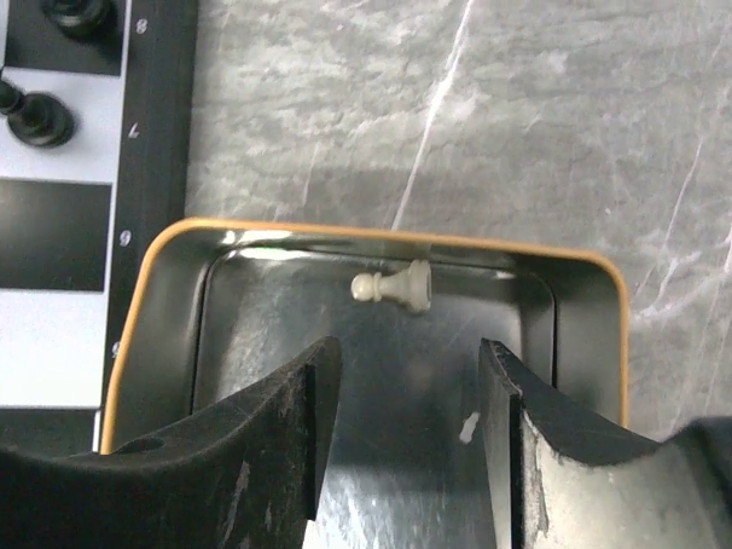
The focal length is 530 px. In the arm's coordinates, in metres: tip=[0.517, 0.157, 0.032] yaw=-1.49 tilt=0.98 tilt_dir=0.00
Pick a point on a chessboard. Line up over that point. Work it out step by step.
Chessboard: pixel (51, 79)
Spot straight below the gripper: (403, 352)
Offset right in the picture ≈ -0.103 m
Offset up in the picture ≈ 0.079 m
Picture right, in the arm's axes = (cos(yaw), sin(yaw)) = (cos(-1.49), sin(-1.49)) = (0.081, -0.997)
Picture up, in the arm's axes = (-sin(yaw), cos(yaw)) = (0.997, 0.081)
Move = offset right × picture right + offset up × picture up = -0.103 × (0.081, -0.997) + 0.079 × (0.997, 0.081) = (0.070, 0.109) m
New position = tip + move = (0.517, 0.157) + (0.070, 0.109) = (0.587, 0.266) m
Distance to move = √(0.070² + 0.109²) = 0.130 m
Lined up already (within 0.02 m)? 0.130 ≥ 0.02, so no
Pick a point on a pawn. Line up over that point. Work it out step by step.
Pawn: pixel (40, 120)
Spot straight below the gripper: (403, 352)
Offset right in the picture ≈ -0.101 m
Offset up in the picture ≈ 0.063 m
Picture right, in the arm's axes = (cos(yaw), sin(yaw)) = (cos(-1.49), sin(-1.49)) = (0.081, -0.997)
Picture up, in the arm's axes = (-sin(yaw), cos(yaw)) = (0.997, 0.081)
Move = offset right × picture right + offset up × picture up = -0.101 × (0.081, -0.997) + 0.063 × (0.997, 0.081) = (0.055, 0.106) m
New position = tip + move = (0.517, 0.157) + (0.055, 0.106) = (0.572, 0.263) m
Distance to move = √(0.055² + 0.106²) = 0.119 m
Lined up already (within 0.02 m)? 0.119 ≥ 0.02, so no
